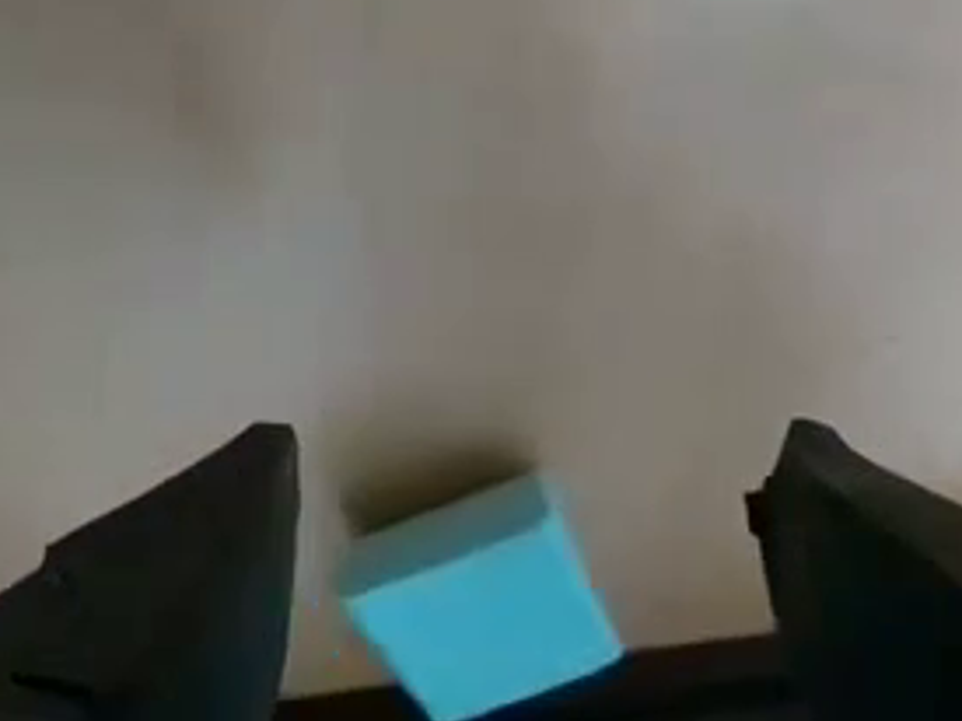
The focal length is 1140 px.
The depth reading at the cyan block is 0.152 metres.
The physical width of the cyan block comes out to 0.031 metres.
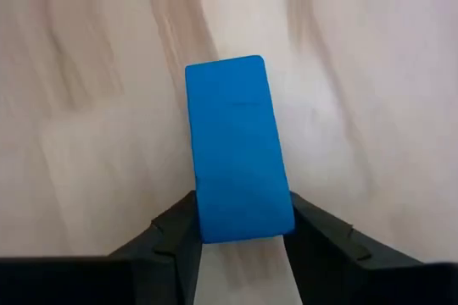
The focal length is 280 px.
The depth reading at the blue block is 0.082 metres.
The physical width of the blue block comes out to 0.027 metres.
